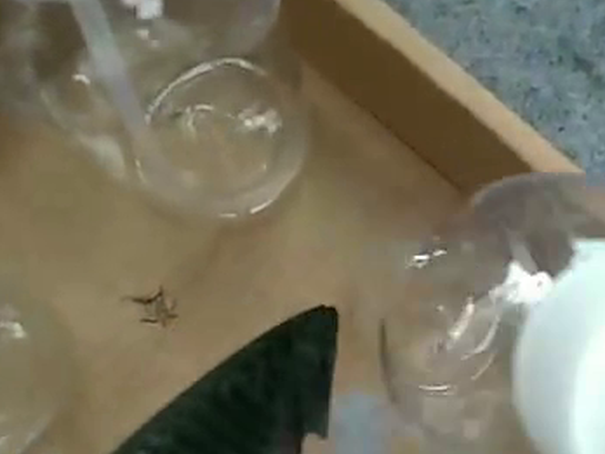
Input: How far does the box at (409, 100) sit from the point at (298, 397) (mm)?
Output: 66 mm
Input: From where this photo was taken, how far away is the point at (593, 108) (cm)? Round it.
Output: 17 cm
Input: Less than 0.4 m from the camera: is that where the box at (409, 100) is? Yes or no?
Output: yes
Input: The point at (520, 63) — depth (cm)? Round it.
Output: 18 cm
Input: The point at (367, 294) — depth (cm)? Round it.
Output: 17 cm
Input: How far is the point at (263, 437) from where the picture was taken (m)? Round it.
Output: 0.10 m
